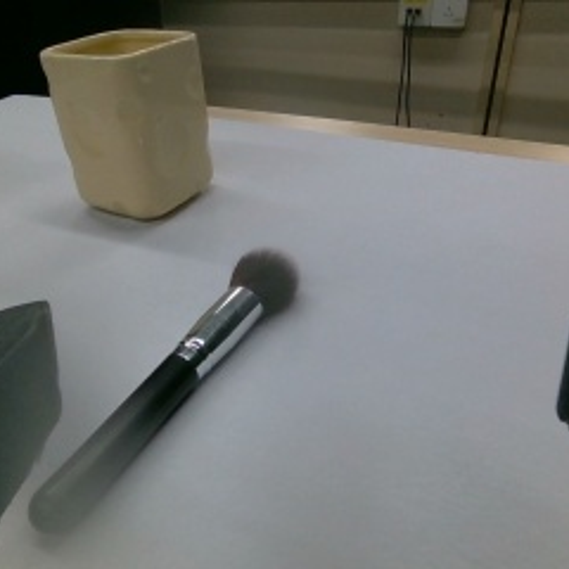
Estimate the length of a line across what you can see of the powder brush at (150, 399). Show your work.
Real size ~ 15.6 cm
Opposite edges: (32, 523), (287, 258)
Size in pixels = sqrt((287 - 32)**2 + (523 - 258)**2) = 368 px
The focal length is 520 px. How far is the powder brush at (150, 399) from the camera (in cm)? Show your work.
Depth = focal length * real size / size in pixels = 520 * 15.6 / 368 = 22.0 cm
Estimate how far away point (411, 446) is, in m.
0.192
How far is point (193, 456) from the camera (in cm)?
19.5
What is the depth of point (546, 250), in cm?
29.4
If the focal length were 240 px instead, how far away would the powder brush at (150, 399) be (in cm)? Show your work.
Depth = focal length * real size / size in pixels = 240 * 15.6 / 368 = 10.2 cm
